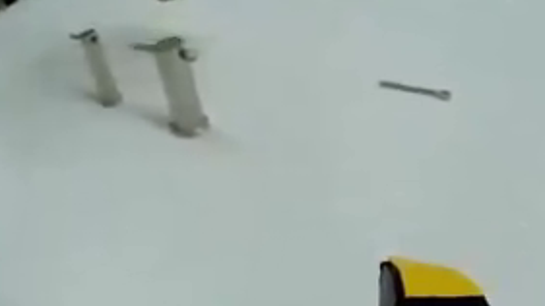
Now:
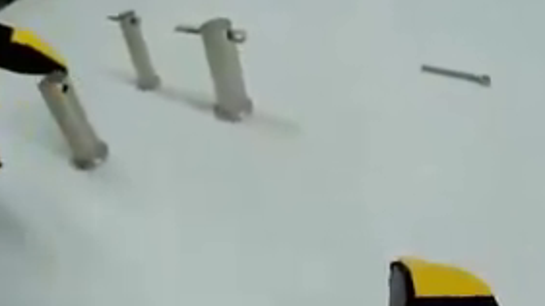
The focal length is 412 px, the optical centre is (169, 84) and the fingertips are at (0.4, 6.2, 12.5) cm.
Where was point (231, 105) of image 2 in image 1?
[187, 122]
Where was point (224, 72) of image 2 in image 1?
[177, 90]
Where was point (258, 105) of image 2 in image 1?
[215, 122]
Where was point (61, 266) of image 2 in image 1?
[21, 275]
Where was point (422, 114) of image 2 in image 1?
[380, 130]
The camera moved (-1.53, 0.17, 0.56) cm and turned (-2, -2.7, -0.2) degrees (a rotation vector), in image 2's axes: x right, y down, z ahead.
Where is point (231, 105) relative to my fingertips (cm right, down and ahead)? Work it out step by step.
Same point in image 1: (187, 122)
Lens distortion: small
With the camera's turn undone = (187, 122) rotated by (2, 2.7, 0.2) degrees = (206, 108)
Shift in x = 206 - 231 = -25 px
Pixels from centre = 206 - 169 = 37 px
Depth = (focal length * move right - pixels from centre * move ahead) / shift = (412 * (-1.53) - 37 * 0.56) / (-25) = (-630.36 - 20.72) / (-25) = -651.08 / (-25) = 26.0 cm
Right of the camera = (x - centre x) * depth / focal length = (231 - 169) * 26.0 / 412 = 3.9 cm
Down from the camera = (y - centre y) * depth / focal length = (105 - 84) * 26.0 / 412 = 1.3 cm
From the fingertips = (right, down, depth) - fingertips = (3.9, 1.3, 26.0) - (0.4, 6.2, 12.5) = (3.5, -4.9, 13.5) cm
If I closed now, would that point be between the fingertips? no
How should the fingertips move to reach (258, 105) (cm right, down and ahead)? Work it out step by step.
Same point in image 1: (215, 122)
Lens distortion: too large to triangulate
Depth by eye ≈ 27.0 cm
Right of the camera ≈ 6.0 cm
Down from the camera ≈ 1.4 cm
From the fingertips = (right, down, depth) - fingertips = (6.0, 1.4, 27.0) - (0.4, 6.2, 12.5) = (5.6, -4.8, 14.5) cm
If I closed now, would that point be between the fingertips? no
